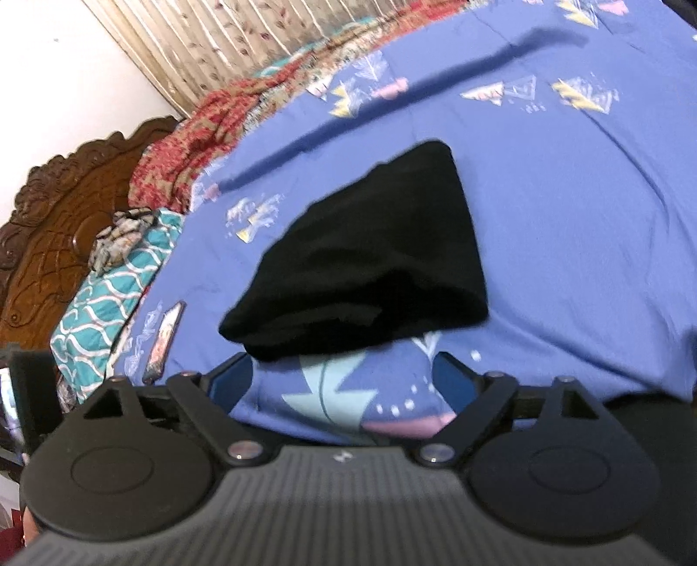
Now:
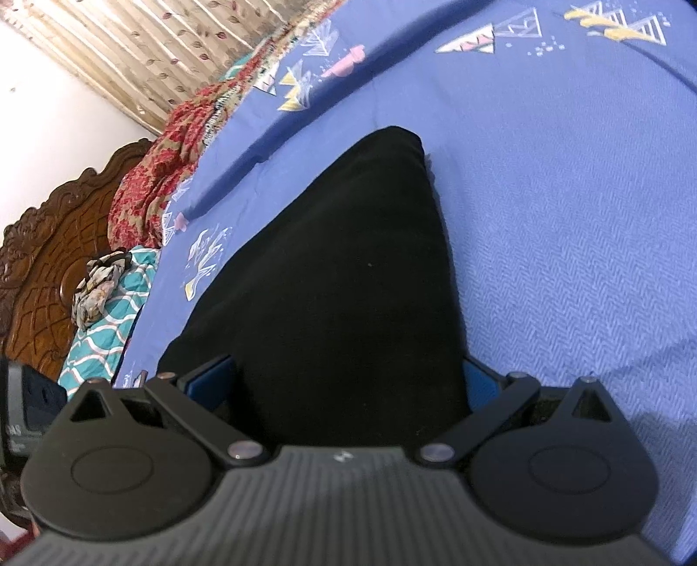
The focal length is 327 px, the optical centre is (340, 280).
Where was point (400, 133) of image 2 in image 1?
[442, 148]
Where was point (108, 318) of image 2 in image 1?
[129, 266]
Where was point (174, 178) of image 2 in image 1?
[206, 154]
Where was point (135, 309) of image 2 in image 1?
[157, 262]
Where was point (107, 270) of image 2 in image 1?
[135, 222]
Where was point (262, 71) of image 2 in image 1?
[315, 79]
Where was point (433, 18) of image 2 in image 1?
[462, 69]
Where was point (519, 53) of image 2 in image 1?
[516, 109]
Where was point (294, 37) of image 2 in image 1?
[345, 57]
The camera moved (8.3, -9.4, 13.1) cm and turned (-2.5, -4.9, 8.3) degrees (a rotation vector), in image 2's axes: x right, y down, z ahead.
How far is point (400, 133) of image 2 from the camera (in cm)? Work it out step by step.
In image 1: (442, 148)
Lens distortion: too large to triangulate
Depth ~ 19.7 cm
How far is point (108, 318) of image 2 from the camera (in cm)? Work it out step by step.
In image 1: (129, 266)
Lens distortion: too large to triangulate
Depth ~ 69.4 cm
